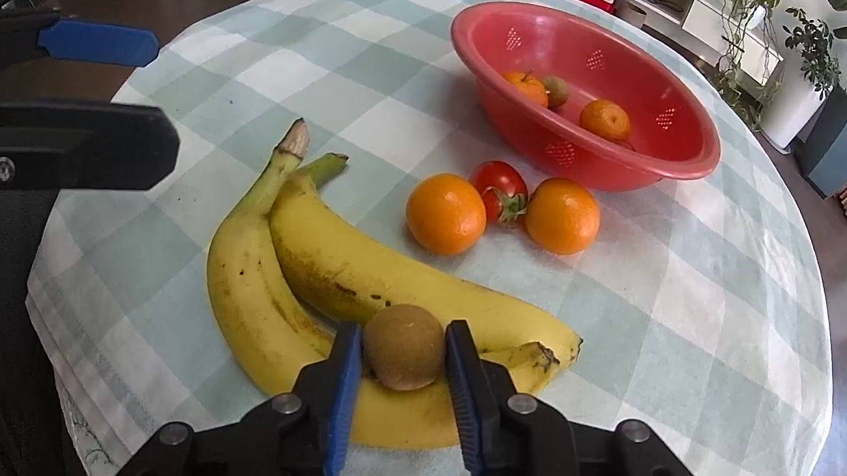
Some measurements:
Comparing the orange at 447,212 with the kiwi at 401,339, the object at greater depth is the orange.
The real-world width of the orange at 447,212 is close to 1.5 inches.
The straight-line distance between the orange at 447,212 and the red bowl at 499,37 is 6.8 inches.
